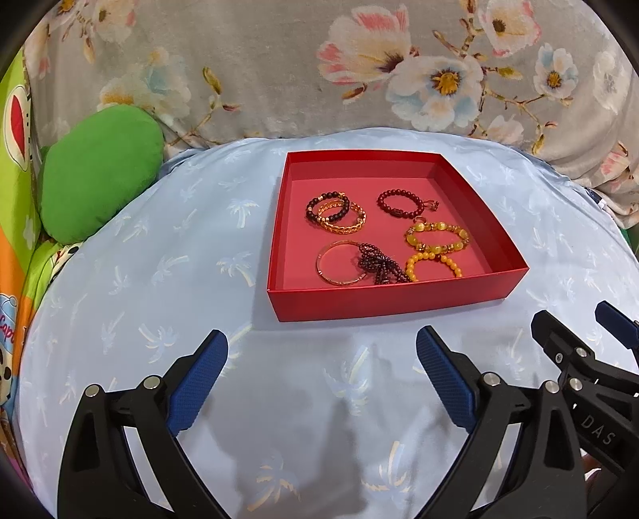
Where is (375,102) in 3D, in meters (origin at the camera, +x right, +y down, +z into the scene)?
(0.115, -0.325, 0.427)

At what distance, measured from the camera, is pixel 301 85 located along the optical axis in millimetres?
394

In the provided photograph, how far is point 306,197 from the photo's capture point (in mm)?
330

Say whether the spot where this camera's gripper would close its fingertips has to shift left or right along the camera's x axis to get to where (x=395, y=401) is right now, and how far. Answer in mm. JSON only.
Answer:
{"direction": "right", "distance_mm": 58}

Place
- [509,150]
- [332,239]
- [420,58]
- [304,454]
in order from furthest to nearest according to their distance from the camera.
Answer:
[509,150]
[420,58]
[332,239]
[304,454]

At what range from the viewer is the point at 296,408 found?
0.16 m

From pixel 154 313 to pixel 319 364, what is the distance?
17.7 centimetres

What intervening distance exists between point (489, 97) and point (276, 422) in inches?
26.08

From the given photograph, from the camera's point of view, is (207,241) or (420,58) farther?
(420,58)

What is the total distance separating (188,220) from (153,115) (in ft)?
1.22

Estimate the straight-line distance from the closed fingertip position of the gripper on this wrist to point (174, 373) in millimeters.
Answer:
80

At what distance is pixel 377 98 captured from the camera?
1.369 feet

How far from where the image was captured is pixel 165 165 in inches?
19.04

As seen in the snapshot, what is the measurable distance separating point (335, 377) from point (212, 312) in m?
0.13

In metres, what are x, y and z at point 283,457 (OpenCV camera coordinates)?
(-0.026, 0.143, 0.133)

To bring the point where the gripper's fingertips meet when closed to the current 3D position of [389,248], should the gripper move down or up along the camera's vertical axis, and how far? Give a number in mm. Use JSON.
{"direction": "up", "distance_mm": 47}

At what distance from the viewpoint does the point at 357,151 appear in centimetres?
33.0

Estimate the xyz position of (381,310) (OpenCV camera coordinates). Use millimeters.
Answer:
(51, 42, 197)

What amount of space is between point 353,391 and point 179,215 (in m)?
0.32

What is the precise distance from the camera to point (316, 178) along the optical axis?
0.36 meters

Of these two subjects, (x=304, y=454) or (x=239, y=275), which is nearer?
(x=304, y=454)

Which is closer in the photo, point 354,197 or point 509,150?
point 354,197

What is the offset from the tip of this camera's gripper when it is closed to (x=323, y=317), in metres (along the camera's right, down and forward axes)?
(0.003, 0.014, 0.071)

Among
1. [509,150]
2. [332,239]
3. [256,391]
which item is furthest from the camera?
[509,150]

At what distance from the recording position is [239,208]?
30.9 cm

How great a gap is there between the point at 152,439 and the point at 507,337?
0.873 feet

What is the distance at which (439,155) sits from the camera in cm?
32.9
